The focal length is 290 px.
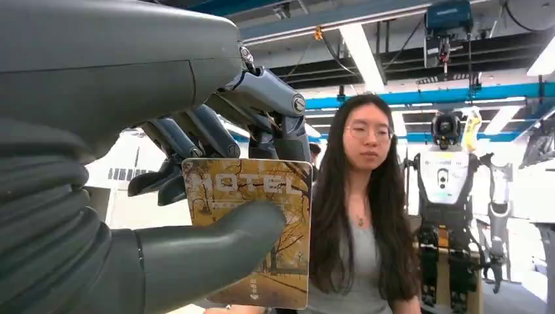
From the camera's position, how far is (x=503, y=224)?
5.651 ft

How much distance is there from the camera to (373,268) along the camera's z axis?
2.408 ft

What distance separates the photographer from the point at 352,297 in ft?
2.392

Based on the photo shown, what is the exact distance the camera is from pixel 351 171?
818 mm

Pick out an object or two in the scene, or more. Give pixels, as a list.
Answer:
- card (296, 239)
